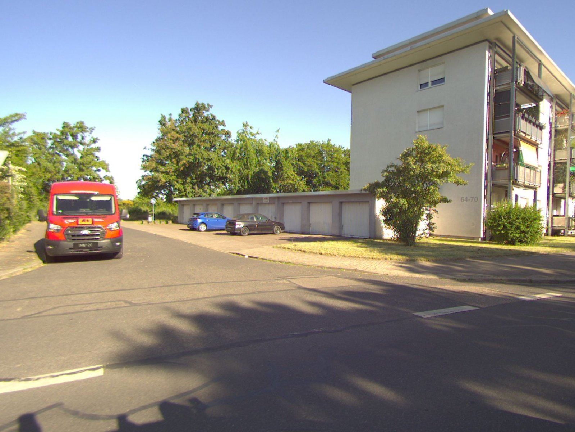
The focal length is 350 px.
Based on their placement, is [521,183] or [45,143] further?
[45,143]

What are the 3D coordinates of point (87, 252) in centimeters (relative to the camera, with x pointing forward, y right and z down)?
(1205, -665, 118)

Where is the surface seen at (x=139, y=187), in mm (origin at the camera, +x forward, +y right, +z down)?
(48125, -19723, -3627)

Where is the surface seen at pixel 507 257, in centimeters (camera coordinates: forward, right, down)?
(1217, 776, 139)

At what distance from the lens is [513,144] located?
24.0m

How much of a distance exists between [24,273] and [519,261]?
13870mm

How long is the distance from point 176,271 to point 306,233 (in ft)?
44.1

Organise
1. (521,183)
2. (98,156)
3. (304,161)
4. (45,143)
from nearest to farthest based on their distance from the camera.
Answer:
(521,183)
(45,143)
(98,156)
(304,161)

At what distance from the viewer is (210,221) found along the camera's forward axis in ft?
90.3

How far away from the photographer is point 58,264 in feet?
31.7

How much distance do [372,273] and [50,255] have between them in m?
9.21

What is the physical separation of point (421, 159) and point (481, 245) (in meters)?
4.24

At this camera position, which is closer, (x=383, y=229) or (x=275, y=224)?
(x=383, y=229)

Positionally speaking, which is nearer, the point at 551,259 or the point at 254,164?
the point at 551,259

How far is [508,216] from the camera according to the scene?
672 inches

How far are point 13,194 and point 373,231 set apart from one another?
19.8 metres

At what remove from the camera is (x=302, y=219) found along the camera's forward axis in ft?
80.8

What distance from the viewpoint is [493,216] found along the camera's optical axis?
17.5 m

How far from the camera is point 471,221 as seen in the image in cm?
2153

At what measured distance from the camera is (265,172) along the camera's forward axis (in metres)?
42.5

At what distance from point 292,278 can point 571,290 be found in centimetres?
616

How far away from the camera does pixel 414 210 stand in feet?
48.9

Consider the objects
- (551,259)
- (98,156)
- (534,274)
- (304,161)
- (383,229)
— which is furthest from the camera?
(304,161)
